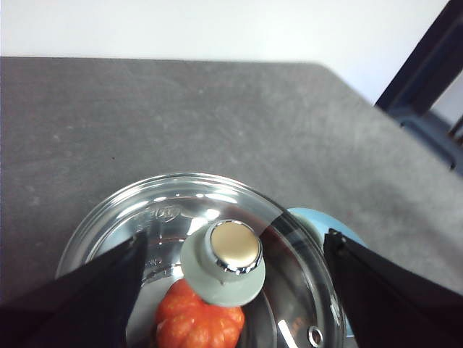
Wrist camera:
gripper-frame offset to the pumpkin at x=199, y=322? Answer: Left by 0.032 m, down by 0.145 m and forward by 0.105 m.
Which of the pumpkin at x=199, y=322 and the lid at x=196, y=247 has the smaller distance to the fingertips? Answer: The lid.
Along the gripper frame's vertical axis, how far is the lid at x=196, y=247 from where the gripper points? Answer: Down by 0.068 m.
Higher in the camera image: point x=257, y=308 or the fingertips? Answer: The fingertips.
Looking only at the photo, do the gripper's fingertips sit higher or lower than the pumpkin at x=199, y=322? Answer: Higher.
